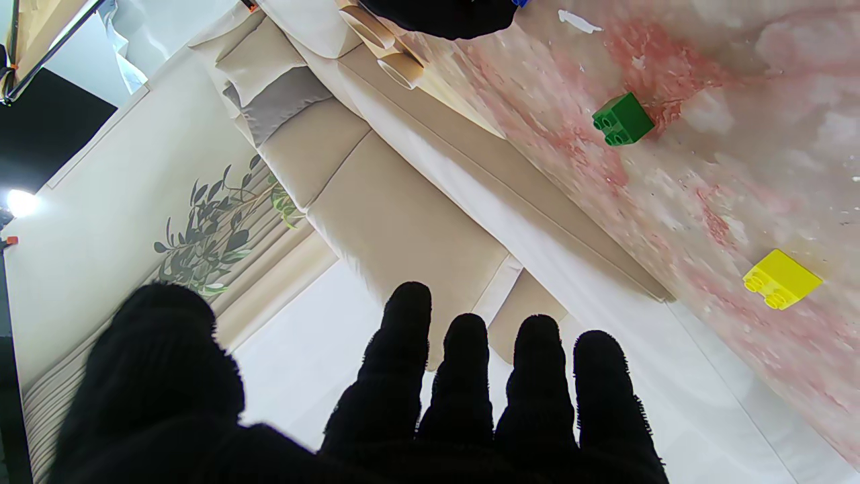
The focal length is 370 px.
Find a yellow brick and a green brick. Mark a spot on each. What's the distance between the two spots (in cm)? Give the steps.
Yellow brick: pixel (780, 277), depth ≈ 24.4 cm
Green brick: pixel (621, 119), depth ≈ 26.0 cm
Offset in the image plane ≈ 14.9 cm
Depth offset = 26.0 − 24.4 = 1.6 cm
Straight-line distance = √(offset in the image plane² + depth offset²) = √(14.9² + 1.6²) = 15.0 cm
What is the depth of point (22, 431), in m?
0.748
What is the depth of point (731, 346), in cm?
43.0
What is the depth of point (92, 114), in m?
2.366
